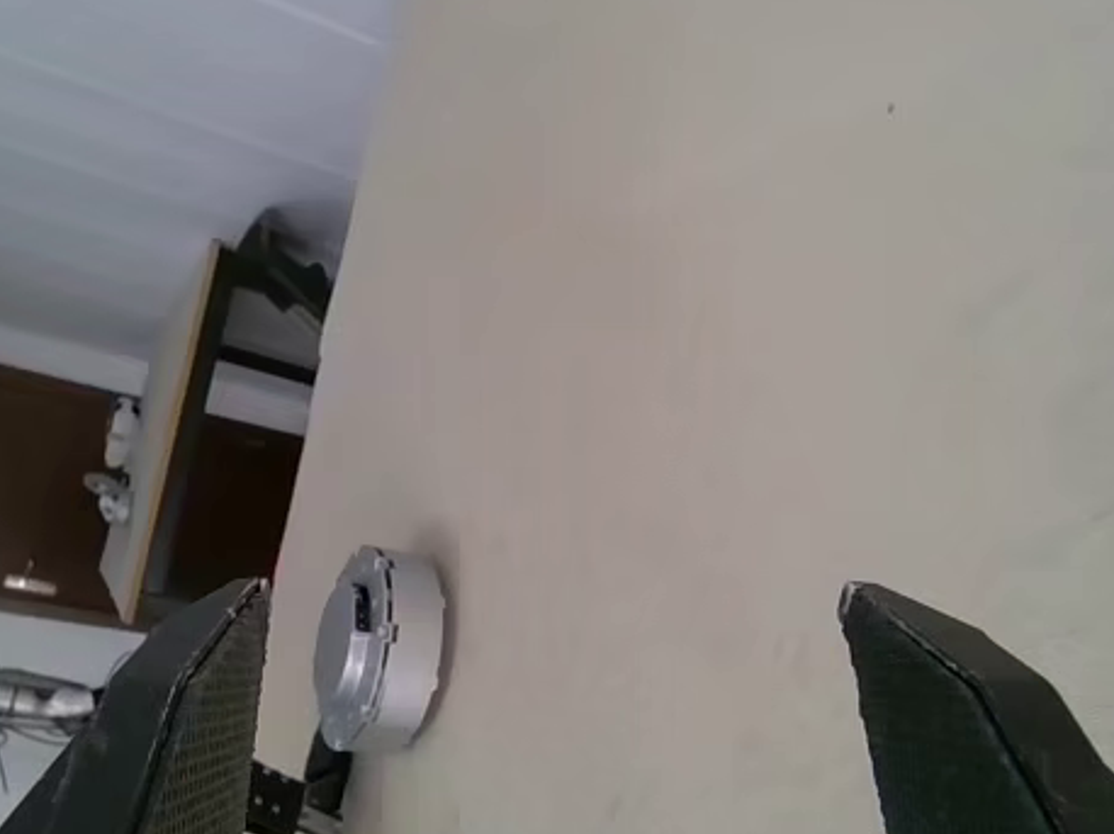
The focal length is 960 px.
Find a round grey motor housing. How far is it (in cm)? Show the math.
Pixel: (380, 628)
Endpoints: (371, 749), (385, 550)
Size in pixels = sqrt((385 - 371)^2 + (749 - 550)^2) = 199 px
Actual size: about 8.6 cm
Distance from the camera = focal length * actual size / size in pixels = 960 * 8.6 / 199 = 41.5 cm
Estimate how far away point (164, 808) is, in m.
0.071
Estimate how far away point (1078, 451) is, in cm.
17.0
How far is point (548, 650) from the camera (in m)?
0.324
